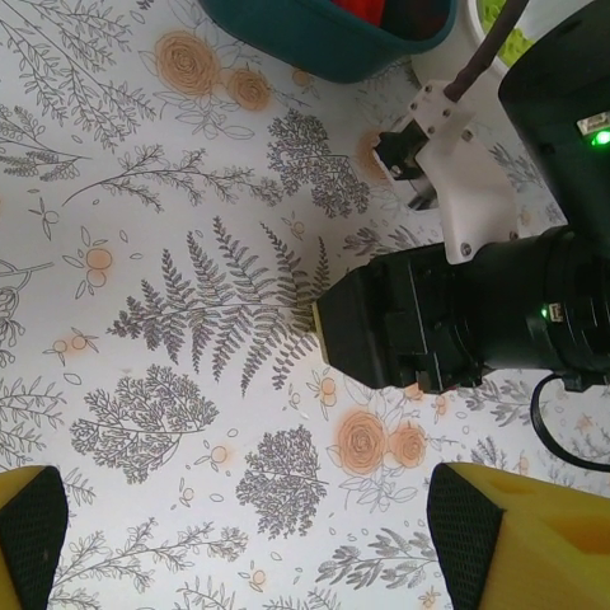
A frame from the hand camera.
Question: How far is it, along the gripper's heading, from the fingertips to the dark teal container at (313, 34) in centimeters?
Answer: 25.0

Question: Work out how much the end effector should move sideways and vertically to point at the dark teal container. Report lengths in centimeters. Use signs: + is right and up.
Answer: (+4.1, +8.8)

